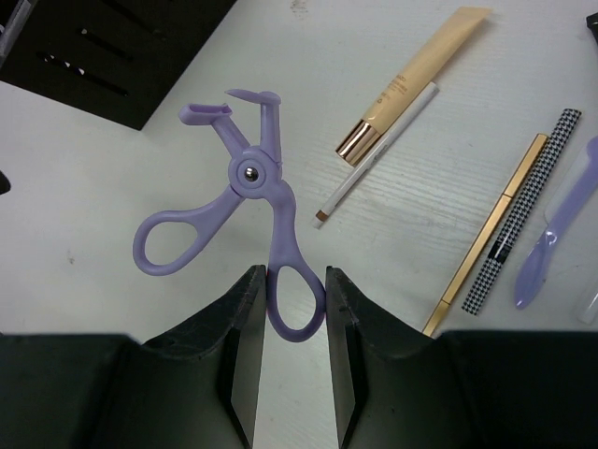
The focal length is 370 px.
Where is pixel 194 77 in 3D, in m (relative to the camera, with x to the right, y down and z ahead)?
(-0.096, -0.139, 0.349)

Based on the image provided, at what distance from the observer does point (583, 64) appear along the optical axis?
0.207 meters

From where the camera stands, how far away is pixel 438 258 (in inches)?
9.17

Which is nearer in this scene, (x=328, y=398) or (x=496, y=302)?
(x=496, y=302)

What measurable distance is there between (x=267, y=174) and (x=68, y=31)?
0.248m

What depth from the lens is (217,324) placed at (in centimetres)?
8.6

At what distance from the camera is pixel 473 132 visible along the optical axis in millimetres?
230

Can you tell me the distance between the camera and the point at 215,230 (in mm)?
144

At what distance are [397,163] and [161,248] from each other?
228 millimetres

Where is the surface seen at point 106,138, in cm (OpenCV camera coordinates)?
(-21.0, -9.3, 40.4)

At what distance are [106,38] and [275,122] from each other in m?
0.241

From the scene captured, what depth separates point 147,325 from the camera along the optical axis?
1.137 feet

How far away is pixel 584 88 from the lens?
20.5cm

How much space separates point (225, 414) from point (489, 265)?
0.634 feet

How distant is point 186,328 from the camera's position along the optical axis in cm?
8.3

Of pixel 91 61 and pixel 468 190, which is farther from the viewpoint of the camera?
pixel 91 61

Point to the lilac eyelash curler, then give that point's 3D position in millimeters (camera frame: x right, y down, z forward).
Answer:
(253,172), at (-15, -17, 128)

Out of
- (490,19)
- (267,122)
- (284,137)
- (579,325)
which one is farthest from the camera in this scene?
(284,137)
